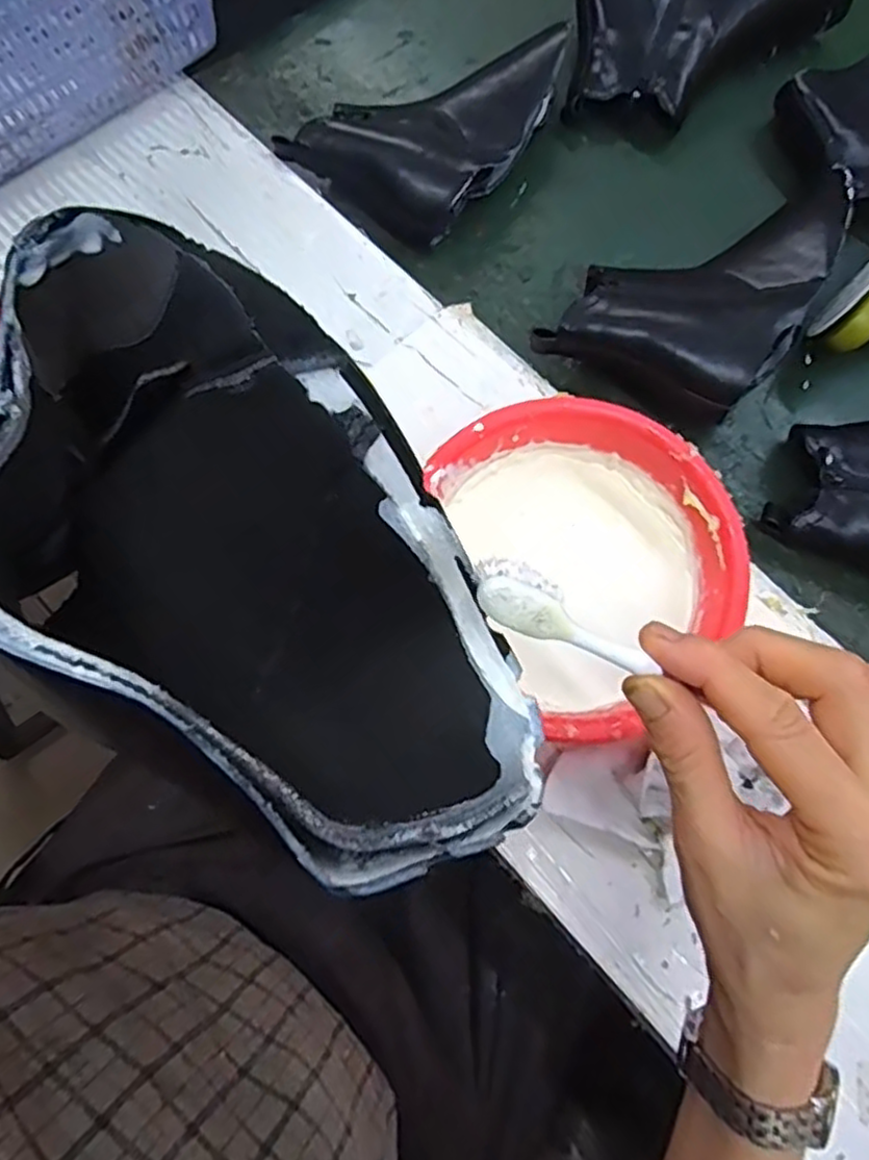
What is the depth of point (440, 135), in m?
0.57
